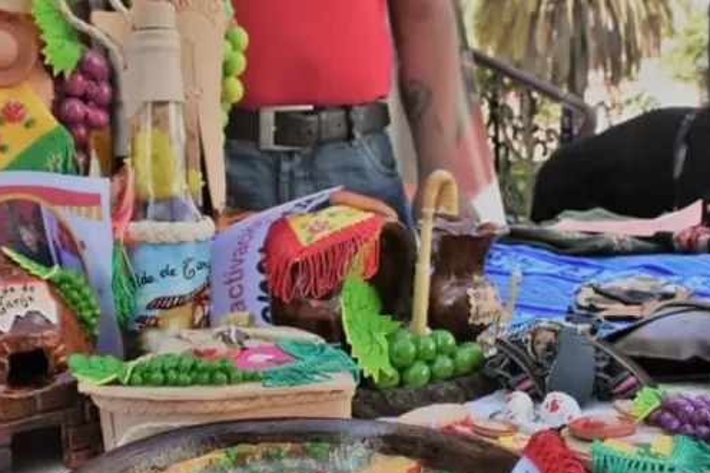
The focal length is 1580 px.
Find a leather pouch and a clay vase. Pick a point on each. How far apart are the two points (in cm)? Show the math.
Leather pouch: pixel (697, 334), depth ≈ 158.1 cm
Clay vase: pixel (463, 278), depth ≈ 157.1 cm
Gap in the image plane ≈ 24.2 cm
Depth gap = 158.1 - 157.1 = 1.0 cm
Straight-line distance = √(gap in the image plane² + depth gap²) = √(24.2² + 1.0²) = 24.2 cm
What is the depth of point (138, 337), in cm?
141.8
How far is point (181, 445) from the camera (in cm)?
120.1
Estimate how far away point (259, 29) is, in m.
1.864
